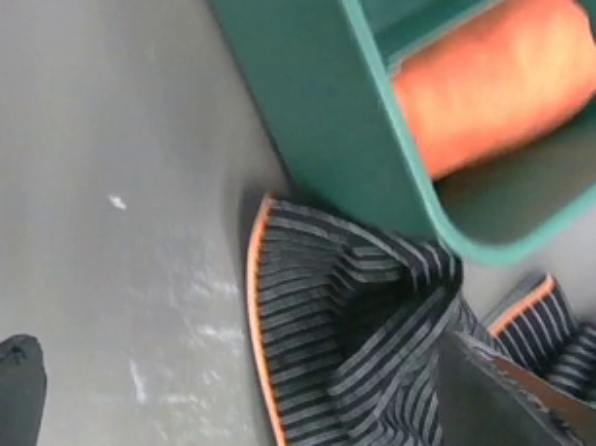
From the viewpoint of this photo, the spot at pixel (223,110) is 0.262 meters away.
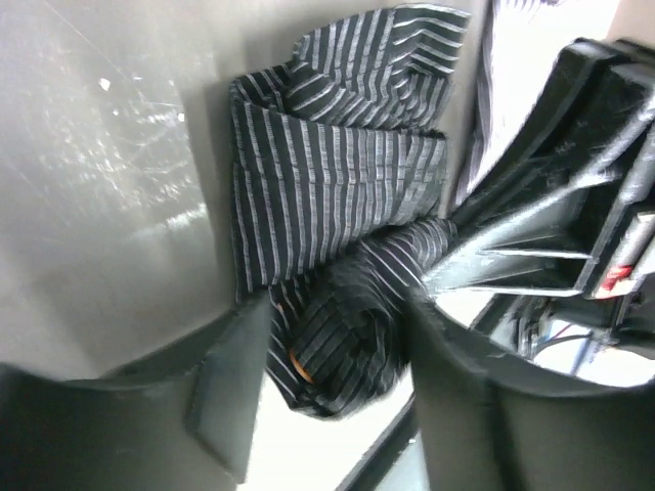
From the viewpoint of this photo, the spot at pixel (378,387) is 0.124 meters away.
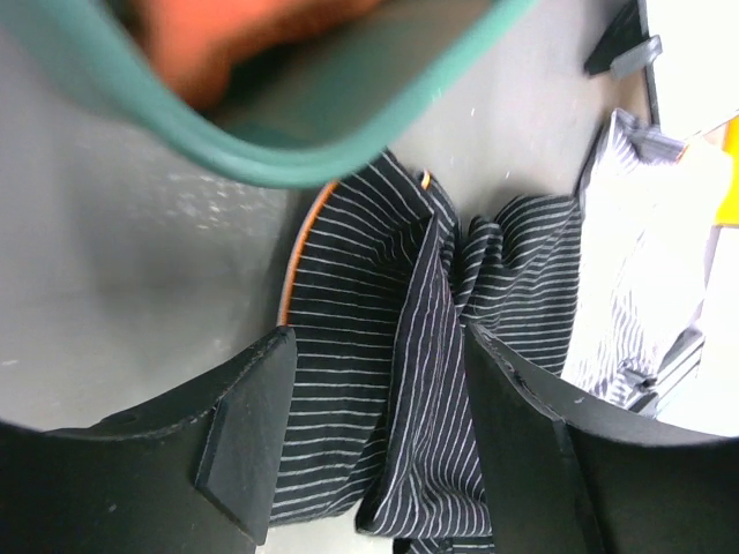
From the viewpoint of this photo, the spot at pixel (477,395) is 0.127 meters away.
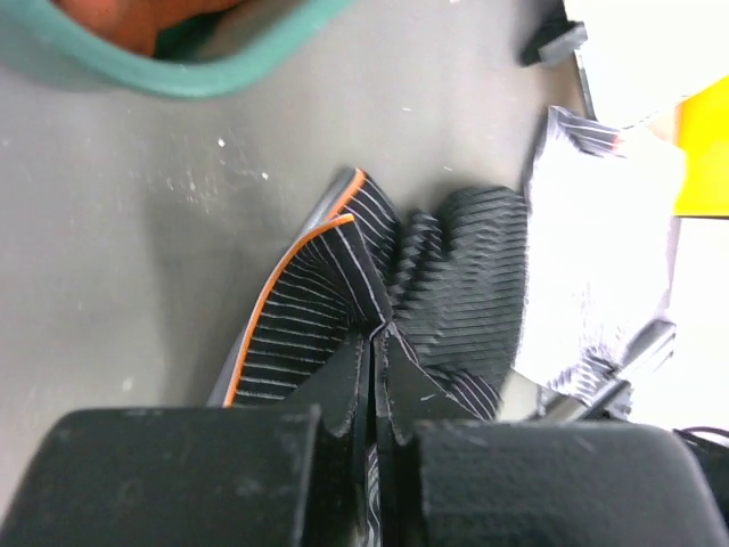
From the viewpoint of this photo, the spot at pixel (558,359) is 0.384 meters away.
